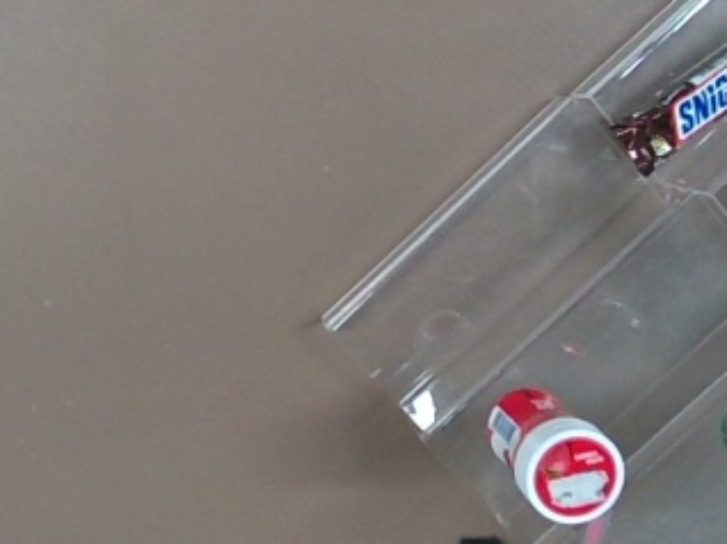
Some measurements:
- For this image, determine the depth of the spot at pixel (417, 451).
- 0.648 metres
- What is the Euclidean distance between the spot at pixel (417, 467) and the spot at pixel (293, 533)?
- 0.099 metres
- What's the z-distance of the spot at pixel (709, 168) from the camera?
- 0.619 metres
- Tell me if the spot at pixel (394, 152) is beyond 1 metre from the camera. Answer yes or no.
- no
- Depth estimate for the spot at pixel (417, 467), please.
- 0.649 metres
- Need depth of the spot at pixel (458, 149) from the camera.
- 0.620 metres
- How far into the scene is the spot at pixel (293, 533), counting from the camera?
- 0.648 metres
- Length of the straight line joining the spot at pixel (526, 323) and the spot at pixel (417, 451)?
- 0.117 metres
